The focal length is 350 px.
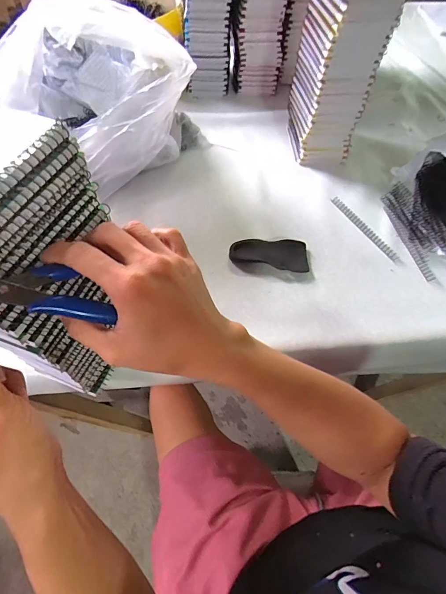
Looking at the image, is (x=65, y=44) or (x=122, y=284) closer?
(x=122, y=284)

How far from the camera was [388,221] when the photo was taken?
22.52 inches

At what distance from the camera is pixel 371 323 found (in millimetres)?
470

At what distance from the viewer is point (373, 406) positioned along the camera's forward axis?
0.960 ft

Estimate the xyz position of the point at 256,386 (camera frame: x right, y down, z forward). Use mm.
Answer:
(24, 63, 246)

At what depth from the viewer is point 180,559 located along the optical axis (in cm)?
43.5

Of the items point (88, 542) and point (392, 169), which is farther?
point (392, 169)

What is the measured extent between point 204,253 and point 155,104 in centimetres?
22.3

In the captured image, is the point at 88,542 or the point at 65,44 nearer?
the point at 88,542

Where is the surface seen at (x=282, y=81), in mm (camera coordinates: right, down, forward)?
(136, -493, 778)

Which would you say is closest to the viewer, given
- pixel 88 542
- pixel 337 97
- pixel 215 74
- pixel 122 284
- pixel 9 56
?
pixel 122 284

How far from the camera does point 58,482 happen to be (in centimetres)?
21.6

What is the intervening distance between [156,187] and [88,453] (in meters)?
0.822

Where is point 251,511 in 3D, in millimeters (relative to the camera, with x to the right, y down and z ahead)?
(36, 271, 443)

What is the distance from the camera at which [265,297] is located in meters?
0.489

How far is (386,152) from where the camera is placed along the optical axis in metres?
0.637

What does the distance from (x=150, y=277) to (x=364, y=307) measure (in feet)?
1.201

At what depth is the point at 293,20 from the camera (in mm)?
696

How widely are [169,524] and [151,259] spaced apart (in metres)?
0.414

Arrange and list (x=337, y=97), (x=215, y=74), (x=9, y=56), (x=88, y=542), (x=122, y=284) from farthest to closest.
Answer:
(x=215, y=74)
(x=337, y=97)
(x=9, y=56)
(x=88, y=542)
(x=122, y=284)

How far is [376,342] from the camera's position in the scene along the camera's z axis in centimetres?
46.3

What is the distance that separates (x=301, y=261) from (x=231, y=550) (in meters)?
0.386

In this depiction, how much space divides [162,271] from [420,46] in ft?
4.259
